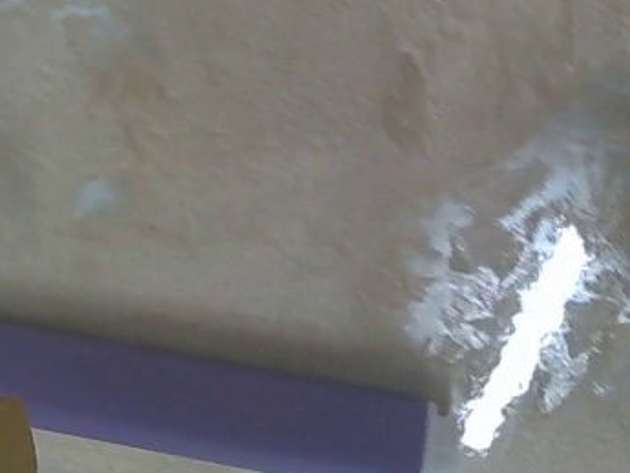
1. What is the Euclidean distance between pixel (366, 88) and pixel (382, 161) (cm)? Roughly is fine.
1 cm
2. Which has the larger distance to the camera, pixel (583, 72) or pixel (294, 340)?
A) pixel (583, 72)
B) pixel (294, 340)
B
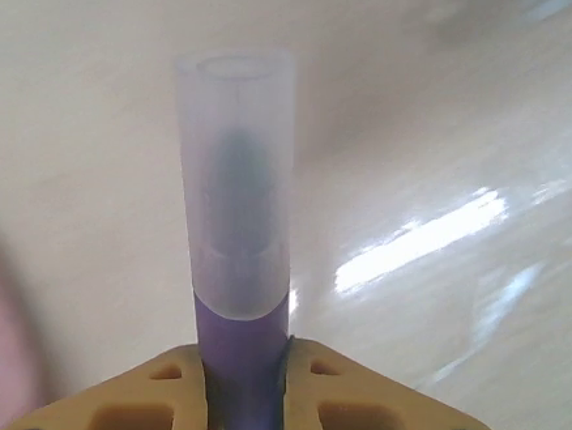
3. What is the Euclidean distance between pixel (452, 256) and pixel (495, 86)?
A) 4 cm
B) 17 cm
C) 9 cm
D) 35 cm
A
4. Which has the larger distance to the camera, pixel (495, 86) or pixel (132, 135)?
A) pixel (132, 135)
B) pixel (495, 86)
A
